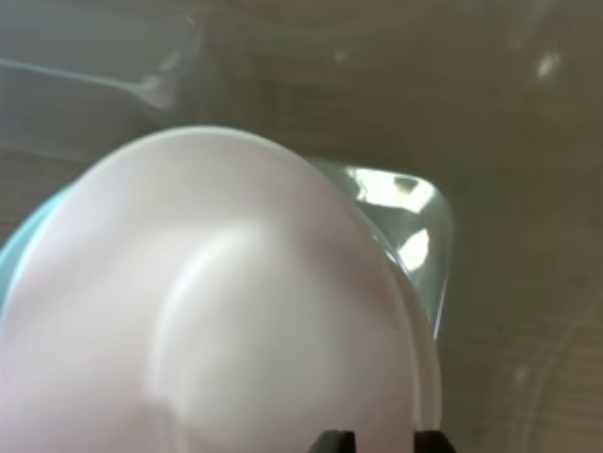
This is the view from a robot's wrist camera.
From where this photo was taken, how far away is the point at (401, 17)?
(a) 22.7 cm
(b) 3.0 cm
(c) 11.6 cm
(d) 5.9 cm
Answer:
a
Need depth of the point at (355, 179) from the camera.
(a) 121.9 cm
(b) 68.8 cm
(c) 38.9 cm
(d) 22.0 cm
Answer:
d
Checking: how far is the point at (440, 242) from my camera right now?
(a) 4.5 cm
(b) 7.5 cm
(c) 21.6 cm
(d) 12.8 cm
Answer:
c
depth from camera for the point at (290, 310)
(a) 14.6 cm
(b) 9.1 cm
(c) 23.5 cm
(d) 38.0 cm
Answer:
a
